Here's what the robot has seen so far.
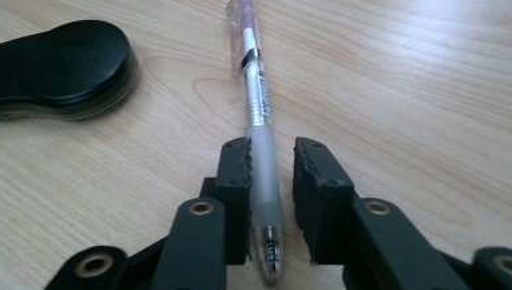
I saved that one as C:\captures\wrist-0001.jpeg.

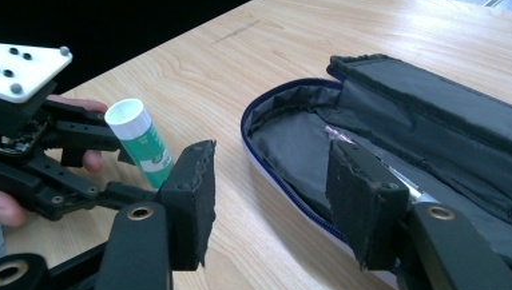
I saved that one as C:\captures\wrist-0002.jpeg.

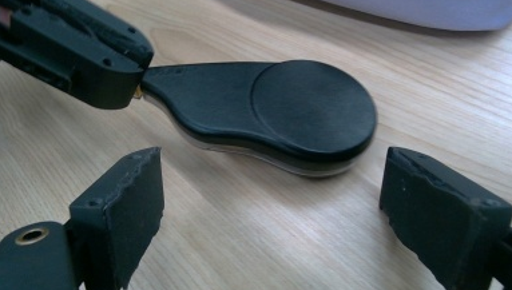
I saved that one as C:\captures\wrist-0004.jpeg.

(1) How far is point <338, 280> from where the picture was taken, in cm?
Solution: 9.2
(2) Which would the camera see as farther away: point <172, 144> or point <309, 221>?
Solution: point <172, 144>
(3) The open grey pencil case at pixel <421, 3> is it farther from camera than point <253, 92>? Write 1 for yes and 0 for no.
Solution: 1
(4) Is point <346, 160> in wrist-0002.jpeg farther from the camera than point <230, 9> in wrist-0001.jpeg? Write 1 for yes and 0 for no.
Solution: 0
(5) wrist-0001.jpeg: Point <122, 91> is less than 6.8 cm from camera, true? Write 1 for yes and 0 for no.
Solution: 0
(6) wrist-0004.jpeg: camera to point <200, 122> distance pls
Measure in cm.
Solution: 10.0
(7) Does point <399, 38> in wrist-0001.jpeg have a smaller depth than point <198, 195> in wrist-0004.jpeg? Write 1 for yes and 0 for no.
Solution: 0
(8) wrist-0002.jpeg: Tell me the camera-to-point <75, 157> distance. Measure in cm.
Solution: 24.1
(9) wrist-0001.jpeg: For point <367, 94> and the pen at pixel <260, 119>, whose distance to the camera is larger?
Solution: point <367, 94>
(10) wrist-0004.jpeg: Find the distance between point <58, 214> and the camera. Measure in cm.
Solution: 12.0
